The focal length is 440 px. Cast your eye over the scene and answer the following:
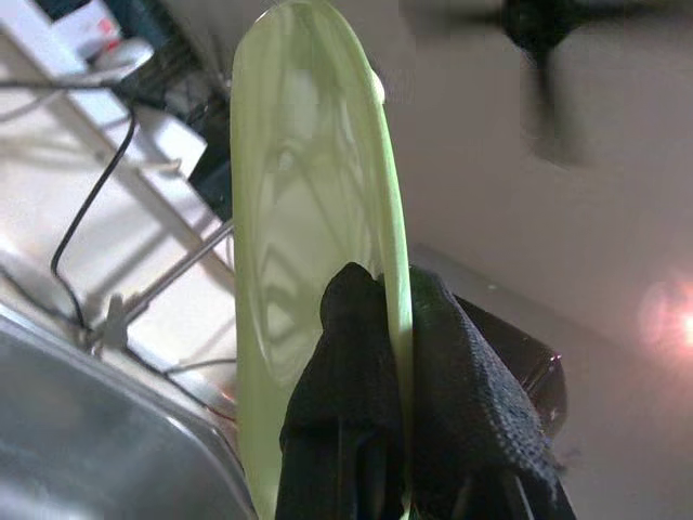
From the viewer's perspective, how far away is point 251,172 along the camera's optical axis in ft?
0.596

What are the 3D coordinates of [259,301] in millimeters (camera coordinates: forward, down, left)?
(177, 14, 37)

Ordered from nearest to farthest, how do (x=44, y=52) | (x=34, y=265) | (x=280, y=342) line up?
(x=280, y=342) → (x=44, y=52) → (x=34, y=265)

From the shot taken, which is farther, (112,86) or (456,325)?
(112,86)

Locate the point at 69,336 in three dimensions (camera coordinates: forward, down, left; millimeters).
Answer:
(528, 84, 344)

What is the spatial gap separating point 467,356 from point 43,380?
0.578 metres

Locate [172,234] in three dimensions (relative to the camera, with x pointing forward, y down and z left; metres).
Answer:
(0.623, -0.046, 0.256)

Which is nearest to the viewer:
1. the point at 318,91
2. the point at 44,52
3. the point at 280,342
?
the point at 318,91

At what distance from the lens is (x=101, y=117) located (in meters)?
0.480

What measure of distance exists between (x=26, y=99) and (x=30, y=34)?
0.219 feet

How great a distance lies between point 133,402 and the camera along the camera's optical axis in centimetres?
58.2

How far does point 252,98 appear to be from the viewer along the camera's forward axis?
0.565 feet

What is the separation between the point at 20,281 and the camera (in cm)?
51.0

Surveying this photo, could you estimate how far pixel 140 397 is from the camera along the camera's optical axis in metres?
0.590

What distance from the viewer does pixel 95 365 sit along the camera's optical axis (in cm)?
53.9

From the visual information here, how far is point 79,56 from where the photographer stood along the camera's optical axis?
451 millimetres

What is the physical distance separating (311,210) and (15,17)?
1.463ft

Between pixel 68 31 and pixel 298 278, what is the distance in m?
0.456

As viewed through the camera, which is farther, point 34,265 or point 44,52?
point 34,265

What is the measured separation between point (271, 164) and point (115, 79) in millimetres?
418

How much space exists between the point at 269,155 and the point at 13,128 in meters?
0.450

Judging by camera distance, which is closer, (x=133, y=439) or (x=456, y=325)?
(x=456, y=325)

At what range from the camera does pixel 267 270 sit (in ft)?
0.572
